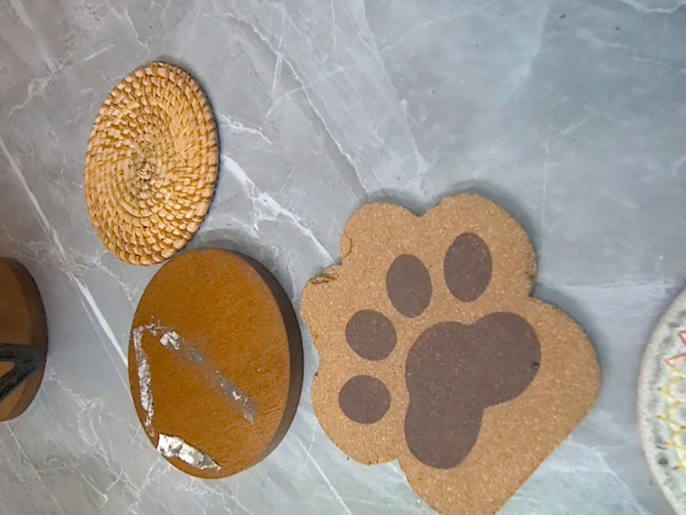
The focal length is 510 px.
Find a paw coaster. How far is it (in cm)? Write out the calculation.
Location: (445, 351)
Edge pixels: (341, 254), (552, 450)
Apparent span = sqrt((552 - 341)^2 + (450 - 254)^2) = 288 px
True span ≈ 11.3 cm
Depth = focal length * true span / apparent span = 510 * 11.3 / 288 = 20.0 cm
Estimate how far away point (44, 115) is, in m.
0.344
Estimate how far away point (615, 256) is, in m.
0.182
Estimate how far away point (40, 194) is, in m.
0.343
